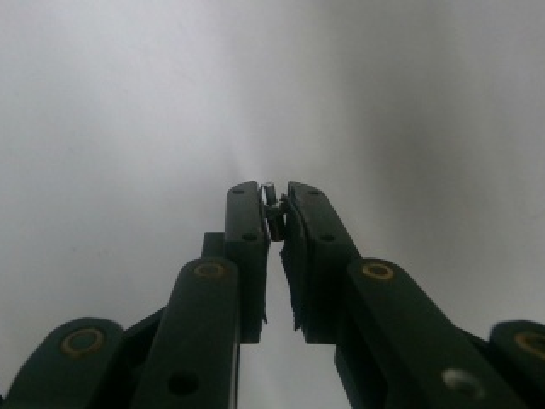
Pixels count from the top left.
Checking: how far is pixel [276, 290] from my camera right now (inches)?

About 5.3 inches

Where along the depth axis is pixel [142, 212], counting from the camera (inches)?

About 5.0 inches

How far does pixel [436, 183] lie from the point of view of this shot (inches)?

About 5.4 inches

